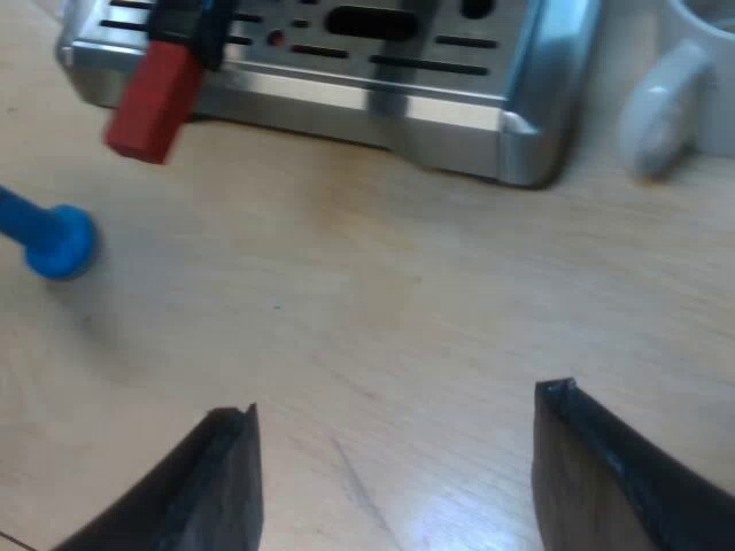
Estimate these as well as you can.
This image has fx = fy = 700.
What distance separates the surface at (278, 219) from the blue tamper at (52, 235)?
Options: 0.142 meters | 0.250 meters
0.142 meters

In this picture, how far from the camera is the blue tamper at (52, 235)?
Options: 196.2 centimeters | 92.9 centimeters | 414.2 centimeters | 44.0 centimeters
44.0 centimeters

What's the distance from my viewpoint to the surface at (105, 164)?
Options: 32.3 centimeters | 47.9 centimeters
47.9 centimeters

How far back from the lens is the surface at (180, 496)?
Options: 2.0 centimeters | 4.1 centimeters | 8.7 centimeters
8.7 centimeters

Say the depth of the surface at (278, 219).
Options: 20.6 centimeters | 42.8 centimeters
42.8 centimeters

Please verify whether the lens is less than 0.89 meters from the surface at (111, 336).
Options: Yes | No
Yes

